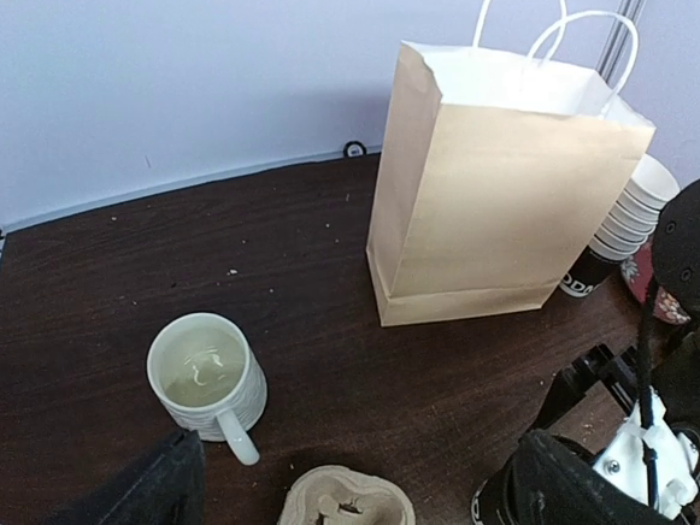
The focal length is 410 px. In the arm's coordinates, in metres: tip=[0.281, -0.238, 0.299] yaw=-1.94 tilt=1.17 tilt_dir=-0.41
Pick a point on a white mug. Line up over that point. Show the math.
White mug: pixel (203, 343)
Where the gripper would land: (326, 524)
Offset right in the image ≈ -0.125 m
Offset up in the image ≈ 0.149 m
Image right, in the arm's axes = (cos(yaw), sin(yaw)) = (cos(-1.94), sin(-1.94)) = (-0.361, -0.933)
Image up, in the arm's axes = (-sin(yaw), cos(yaw)) = (0.933, -0.361)
Move = offset right × image right + offset up × image up = -0.125 × (-0.361, -0.933) + 0.149 × (0.933, -0.361) = (0.184, 0.063) m
Target = tip + move = (0.281, -0.238) + (0.184, 0.063) = (0.465, -0.175) m
Length of the move = √(0.184² + 0.063²) = 0.194 m
Lined up already (within 0.02 m)? 0.194 ≥ 0.02, so no
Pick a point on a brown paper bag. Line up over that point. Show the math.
Brown paper bag: pixel (512, 151)
Where the gripper would land: (326, 524)
Offset right in the image ≈ 0.113 m
Offset up in the image ≈ 0.213 m
Image right, in the arm's axes = (cos(yaw), sin(yaw)) = (cos(-1.94), sin(-1.94)) = (-0.361, -0.933)
Image up, in the arm's axes = (-sin(yaw), cos(yaw)) = (0.933, -0.361)
Move = offset right × image right + offset up × image up = 0.113 × (-0.361, -0.933) + 0.213 × (0.933, -0.361) = (0.158, -0.182) m
Target = tip + move = (0.281, -0.238) + (0.158, -0.182) = (0.439, -0.420) m
Length of the move = √(0.158² + (-0.182)²) = 0.241 m
Lined up already (within 0.02 m)? 0.241 ≥ 0.02, so no
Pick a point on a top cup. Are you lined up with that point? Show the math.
Top cup: pixel (641, 187)
Where the gripper would land: (326, 524)
Offset right in the image ≈ 0.296 m
Offset up in the image ≈ 0.256 m
Image right, in the arm's axes = (cos(yaw), sin(yaw)) = (cos(-1.94), sin(-1.94)) = (-0.361, -0.933)
Image up, in the arm's axes = (-sin(yaw), cos(yaw)) = (0.933, -0.361)
Move = offset right × image right + offset up × image up = 0.296 × (-0.361, -0.933) + 0.256 × (0.933, -0.361) = (0.132, -0.369) m
Target = tip + move = (0.281, -0.238) + (0.132, -0.369) = (0.413, -0.607) m
Length of the move = √(0.132² + (-0.369)²) = 0.392 m
Lined up (within 0.02 m)? 0.392 ≥ 0.02, so no
